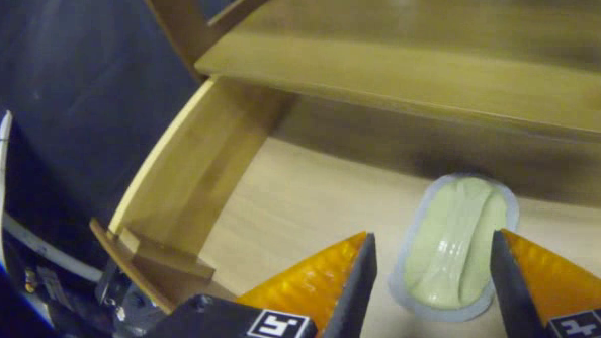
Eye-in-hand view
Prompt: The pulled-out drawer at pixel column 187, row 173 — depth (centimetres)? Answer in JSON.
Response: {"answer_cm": 28.7}

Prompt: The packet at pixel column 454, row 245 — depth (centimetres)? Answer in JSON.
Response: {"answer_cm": 20.9}

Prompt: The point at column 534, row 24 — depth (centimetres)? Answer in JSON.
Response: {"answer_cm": 15.3}

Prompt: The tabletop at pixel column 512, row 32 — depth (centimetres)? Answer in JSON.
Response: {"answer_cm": 15.8}

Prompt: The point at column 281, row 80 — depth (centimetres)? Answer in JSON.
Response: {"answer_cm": 21.5}

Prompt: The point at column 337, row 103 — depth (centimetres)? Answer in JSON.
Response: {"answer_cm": 34.1}

